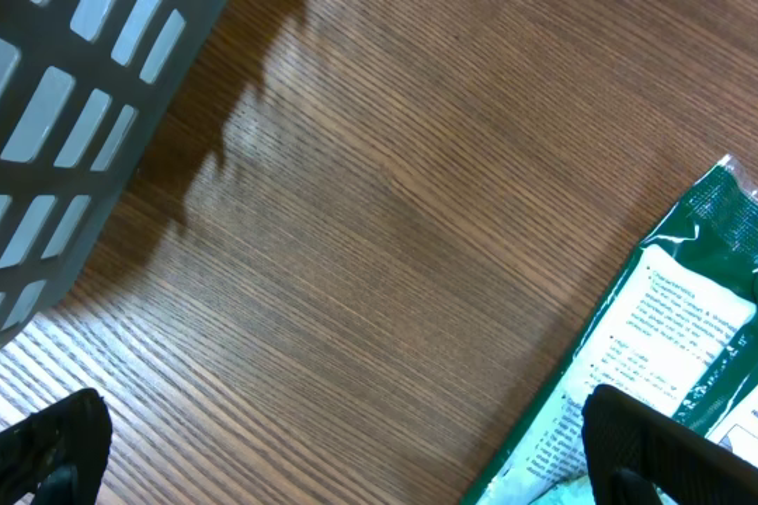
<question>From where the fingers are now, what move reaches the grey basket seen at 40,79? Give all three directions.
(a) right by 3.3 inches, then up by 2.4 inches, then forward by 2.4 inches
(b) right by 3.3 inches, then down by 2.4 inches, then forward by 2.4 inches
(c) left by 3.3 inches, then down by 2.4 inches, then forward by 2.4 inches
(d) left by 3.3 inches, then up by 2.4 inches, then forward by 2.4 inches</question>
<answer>(d)</answer>
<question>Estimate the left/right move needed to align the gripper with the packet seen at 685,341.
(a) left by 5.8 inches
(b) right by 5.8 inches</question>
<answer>(b)</answer>
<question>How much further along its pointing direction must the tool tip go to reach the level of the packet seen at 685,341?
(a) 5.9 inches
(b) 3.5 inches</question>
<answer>(b)</answer>
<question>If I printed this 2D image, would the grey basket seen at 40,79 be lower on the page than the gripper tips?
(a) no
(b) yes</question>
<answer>(a)</answer>
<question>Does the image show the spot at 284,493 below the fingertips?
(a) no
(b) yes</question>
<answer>(b)</answer>
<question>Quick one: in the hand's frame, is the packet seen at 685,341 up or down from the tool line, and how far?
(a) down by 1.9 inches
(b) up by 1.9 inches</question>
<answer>(a)</answer>
